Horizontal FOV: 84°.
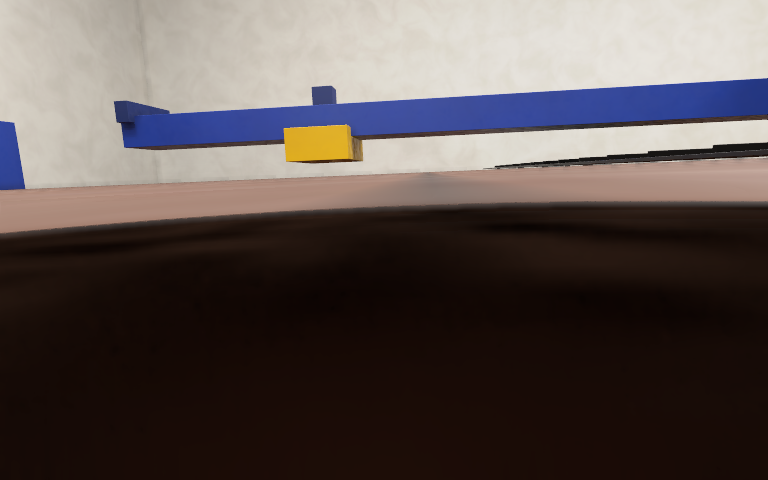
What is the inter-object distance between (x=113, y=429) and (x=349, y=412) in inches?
1.98

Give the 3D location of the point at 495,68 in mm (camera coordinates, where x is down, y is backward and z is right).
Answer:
(-2392, -5991, 1555)

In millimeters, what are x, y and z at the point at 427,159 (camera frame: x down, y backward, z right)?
(-1176, -6276, 636)

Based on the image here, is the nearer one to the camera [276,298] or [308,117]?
[276,298]

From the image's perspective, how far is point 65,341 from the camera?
5.71 inches

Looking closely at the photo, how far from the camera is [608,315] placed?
0.148 metres

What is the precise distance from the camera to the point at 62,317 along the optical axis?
0.172 metres

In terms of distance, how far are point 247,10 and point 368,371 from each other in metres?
7.220

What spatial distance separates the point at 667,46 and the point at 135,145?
21.240 ft

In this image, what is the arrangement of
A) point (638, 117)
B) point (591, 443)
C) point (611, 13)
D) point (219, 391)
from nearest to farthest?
1. point (591, 443)
2. point (219, 391)
3. point (638, 117)
4. point (611, 13)

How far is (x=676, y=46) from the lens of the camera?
5.725 metres

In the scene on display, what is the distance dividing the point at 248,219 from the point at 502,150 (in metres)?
6.029

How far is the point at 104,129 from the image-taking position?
5.637m

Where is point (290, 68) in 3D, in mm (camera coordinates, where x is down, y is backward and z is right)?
(-2503, -6268, -1364)

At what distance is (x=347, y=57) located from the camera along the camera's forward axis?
20.226ft

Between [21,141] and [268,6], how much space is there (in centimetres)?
357.0

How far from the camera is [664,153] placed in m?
1.486

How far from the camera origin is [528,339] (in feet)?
0.428

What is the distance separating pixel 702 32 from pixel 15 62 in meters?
8.153

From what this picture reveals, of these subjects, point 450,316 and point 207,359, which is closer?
point 207,359

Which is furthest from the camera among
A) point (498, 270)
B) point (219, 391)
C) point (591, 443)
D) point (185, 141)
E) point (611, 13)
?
point (611, 13)

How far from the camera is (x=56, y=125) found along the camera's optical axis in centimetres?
490.7

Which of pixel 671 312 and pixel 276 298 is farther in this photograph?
pixel 276 298
